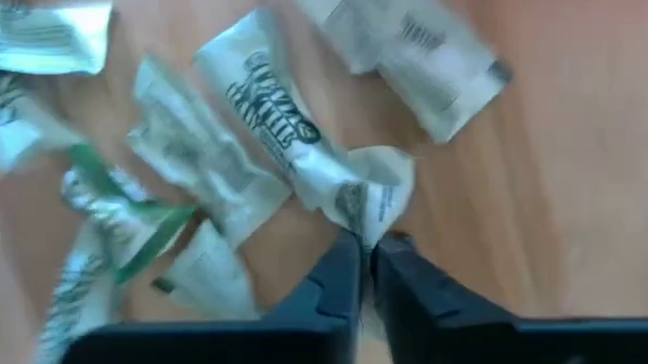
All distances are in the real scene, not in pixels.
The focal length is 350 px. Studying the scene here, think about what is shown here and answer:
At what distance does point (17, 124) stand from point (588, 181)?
169mm

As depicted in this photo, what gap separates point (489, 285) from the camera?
4.18 inches

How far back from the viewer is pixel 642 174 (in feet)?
0.312

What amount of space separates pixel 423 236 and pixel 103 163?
105 mm

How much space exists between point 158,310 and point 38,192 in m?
0.061

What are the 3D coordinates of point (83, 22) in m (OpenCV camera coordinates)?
(-0.070, -0.047, 0.105)

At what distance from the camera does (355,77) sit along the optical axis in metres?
0.105

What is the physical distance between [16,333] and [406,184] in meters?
0.158

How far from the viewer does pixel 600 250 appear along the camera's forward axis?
0.099 m

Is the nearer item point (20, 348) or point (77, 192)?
point (77, 192)

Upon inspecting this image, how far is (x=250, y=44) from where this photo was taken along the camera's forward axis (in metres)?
0.108

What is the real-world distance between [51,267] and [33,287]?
0.040 feet

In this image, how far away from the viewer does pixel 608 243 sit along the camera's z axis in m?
0.099

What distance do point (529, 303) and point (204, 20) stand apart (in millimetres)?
134

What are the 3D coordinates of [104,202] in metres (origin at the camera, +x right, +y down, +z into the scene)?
(-0.067, 0.006, 0.110)

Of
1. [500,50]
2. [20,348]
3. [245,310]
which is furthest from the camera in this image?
[20,348]

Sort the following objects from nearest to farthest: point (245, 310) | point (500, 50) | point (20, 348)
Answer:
point (500, 50)
point (245, 310)
point (20, 348)

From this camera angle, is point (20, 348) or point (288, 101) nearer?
point (288, 101)

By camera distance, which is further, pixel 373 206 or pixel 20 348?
pixel 20 348

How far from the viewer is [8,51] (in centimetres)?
10.5

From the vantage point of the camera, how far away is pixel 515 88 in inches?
3.87

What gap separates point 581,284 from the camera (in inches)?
3.99

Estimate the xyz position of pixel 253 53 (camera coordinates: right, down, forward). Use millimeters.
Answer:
(-21, -39, 108)
